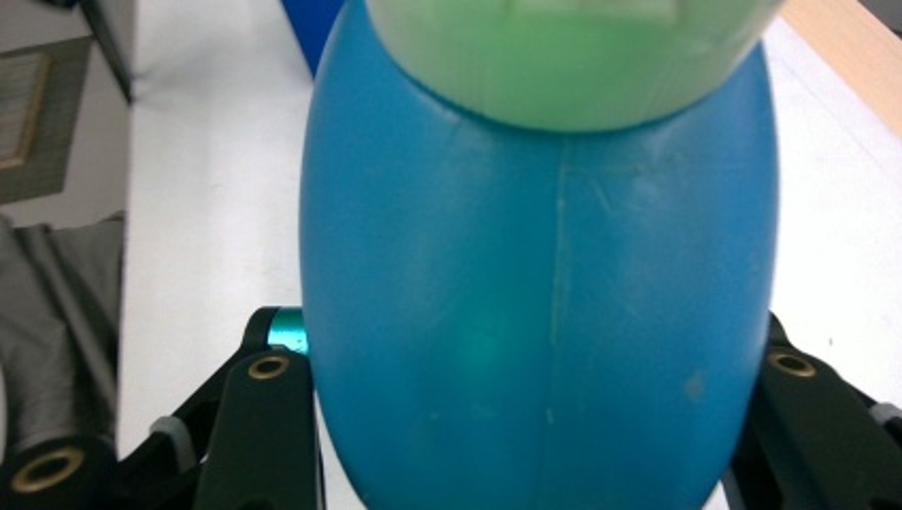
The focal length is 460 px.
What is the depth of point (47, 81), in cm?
142.7
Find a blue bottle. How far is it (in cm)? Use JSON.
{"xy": [543, 309], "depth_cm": 5.5}
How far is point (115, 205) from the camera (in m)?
1.189
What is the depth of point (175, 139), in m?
0.342
